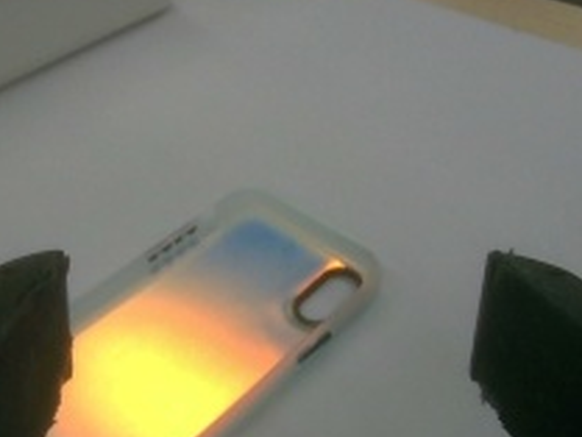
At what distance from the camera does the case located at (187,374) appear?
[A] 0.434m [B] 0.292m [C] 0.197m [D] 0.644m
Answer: [C] 0.197m
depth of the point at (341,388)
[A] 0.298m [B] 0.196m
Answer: [B] 0.196m
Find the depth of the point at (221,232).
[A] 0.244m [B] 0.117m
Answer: [A] 0.244m
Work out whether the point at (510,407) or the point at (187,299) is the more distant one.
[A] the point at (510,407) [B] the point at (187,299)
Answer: [B] the point at (187,299)
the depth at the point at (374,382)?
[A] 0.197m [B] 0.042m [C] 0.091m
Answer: [A] 0.197m
